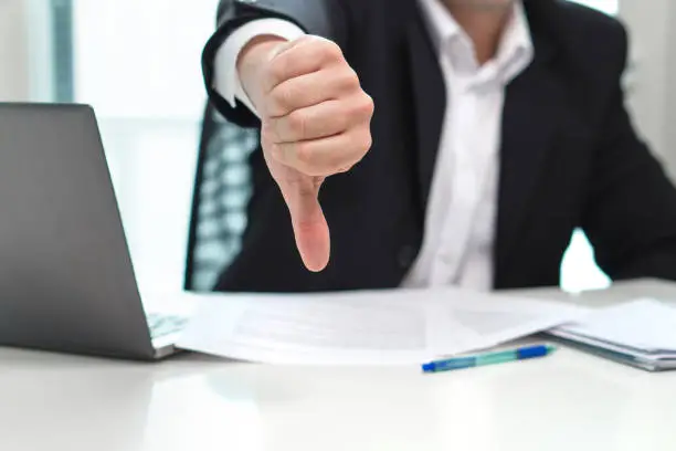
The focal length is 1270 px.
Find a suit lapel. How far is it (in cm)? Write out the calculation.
Pixel: (526, 145)
Edge pixels: (497, 273), (546, 48)
Apparent span = sqrt((546 - 497)^2 + (273 - 48)^2) = 230 px
Real span ≈ 30.5 cm
Depth = focal length * real span / apparent span = 1270 * 30.5 / 230 = 168.4 cm
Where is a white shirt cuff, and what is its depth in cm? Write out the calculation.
Pixel: (233, 52)
Edge pixels: (218, 92), (275, 19)
Apparent span = sqrt((275 - 218)^2 + (92 - 19)^2) = 93 px
Real span ≈ 9.3 cm
Depth = focal length * real span / apparent span = 1270 * 9.3 / 93 = 127.0 cm
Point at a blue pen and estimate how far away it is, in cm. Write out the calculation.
Pixel: (488, 358)
Edge pixels: (423, 368), (555, 348)
Apparent span = sqrt((555 - 423)^2 + (368 - 348)^2) = 134 px
Real span ≈ 11.9 cm
Depth = focal length * real span / apparent span = 1270 * 11.9 / 134 = 112.8 cm
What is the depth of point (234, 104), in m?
1.30
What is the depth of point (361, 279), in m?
1.61
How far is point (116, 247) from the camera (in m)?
1.05
